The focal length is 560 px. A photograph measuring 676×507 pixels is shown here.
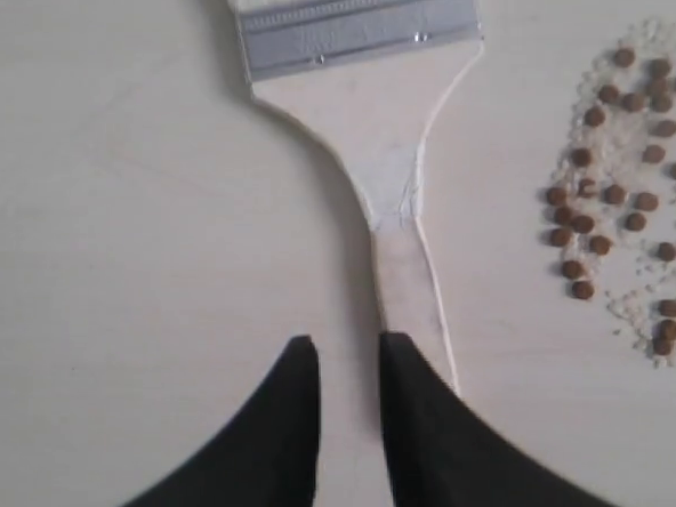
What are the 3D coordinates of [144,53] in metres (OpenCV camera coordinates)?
(-0.081, -0.084, 0.233)

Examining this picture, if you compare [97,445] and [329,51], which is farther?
[97,445]

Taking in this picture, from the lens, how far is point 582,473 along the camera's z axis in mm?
245

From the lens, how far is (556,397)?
0.790ft

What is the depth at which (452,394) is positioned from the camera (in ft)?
0.301

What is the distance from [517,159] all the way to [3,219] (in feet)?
0.717

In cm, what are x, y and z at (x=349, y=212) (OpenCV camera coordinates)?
(0.5, -1.7, 23.4)

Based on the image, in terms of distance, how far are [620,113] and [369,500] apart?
19.4 centimetres

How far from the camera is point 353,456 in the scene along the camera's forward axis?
0.251m

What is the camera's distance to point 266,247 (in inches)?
9.33

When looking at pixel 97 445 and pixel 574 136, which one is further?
pixel 97 445

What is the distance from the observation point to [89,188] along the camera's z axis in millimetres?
241

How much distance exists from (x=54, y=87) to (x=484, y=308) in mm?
203

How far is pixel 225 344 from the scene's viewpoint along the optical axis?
0.244m

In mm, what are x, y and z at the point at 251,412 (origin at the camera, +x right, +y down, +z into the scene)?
(-13, 24, 87)

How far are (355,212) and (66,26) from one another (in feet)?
0.470

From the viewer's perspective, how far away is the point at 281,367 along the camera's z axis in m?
0.102

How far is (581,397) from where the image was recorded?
9.46 inches

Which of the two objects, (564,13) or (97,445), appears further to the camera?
(97,445)

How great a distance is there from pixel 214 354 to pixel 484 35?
0.175 m
